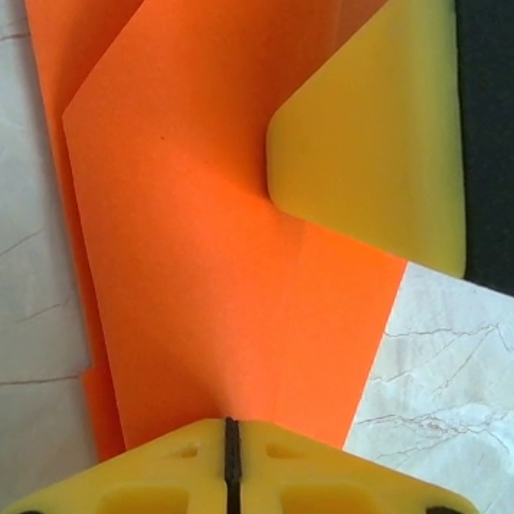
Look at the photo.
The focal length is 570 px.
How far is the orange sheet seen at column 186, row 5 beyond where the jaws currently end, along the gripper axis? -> 3.4 centimetres
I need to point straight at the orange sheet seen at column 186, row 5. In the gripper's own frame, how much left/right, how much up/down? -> 0.8 centimetres left, 6.6 centimetres up
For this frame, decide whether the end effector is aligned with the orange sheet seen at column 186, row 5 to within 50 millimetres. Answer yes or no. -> no
